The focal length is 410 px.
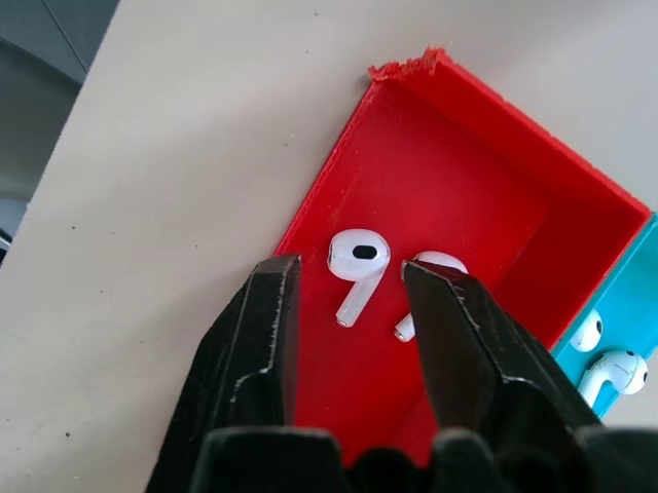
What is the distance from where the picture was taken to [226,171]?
11.1cm

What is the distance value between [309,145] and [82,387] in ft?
0.33

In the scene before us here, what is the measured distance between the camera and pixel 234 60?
10.5cm

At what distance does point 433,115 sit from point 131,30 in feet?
0.27

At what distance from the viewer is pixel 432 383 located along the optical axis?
87 mm

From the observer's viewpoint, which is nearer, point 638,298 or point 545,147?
point 545,147

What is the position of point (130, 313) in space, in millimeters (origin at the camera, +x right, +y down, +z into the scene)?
(-57, 20, 118)

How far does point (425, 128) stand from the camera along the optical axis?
0.11 m

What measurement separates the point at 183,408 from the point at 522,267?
0.358ft

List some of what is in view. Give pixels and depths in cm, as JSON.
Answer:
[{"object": "red tray", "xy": [462, 175], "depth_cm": 11.9}]

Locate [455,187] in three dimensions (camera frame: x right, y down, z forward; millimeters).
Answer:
(39, -17, 119)

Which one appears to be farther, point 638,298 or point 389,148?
point 638,298

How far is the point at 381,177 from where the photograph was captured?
11.6 cm

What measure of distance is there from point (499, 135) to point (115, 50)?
9.9 cm

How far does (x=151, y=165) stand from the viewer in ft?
0.36

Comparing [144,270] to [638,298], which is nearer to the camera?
[144,270]

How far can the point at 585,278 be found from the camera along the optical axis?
108mm

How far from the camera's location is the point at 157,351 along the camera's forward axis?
0.401 feet
